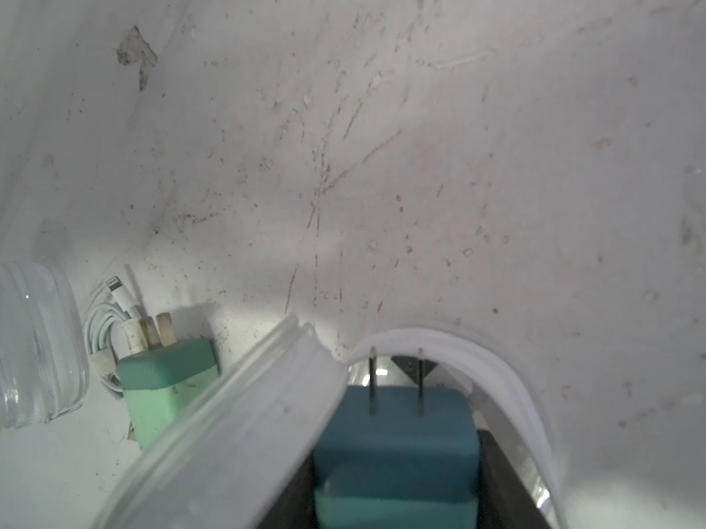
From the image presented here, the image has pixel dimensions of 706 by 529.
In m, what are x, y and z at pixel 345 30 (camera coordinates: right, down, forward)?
(-0.002, -0.077, 0.116)

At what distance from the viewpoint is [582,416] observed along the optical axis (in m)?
0.09

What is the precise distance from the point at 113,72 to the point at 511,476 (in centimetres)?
25.1

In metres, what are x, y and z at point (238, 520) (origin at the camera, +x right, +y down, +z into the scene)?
(-0.040, 0.085, 0.122)

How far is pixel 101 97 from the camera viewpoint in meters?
0.20

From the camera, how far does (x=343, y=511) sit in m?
0.08

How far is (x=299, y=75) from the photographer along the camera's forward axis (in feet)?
0.42

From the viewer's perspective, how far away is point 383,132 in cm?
11.2

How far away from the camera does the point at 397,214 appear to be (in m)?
0.11

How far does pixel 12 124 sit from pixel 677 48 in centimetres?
38.7

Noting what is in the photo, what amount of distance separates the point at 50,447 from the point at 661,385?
1.436ft

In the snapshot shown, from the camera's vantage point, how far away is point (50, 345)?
246 millimetres

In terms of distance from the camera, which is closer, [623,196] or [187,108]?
[623,196]

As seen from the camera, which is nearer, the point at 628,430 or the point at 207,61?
the point at 628,430

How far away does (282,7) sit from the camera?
12.9 centimetres

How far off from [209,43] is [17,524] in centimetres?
53.4

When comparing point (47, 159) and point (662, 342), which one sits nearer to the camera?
point (662, 342)
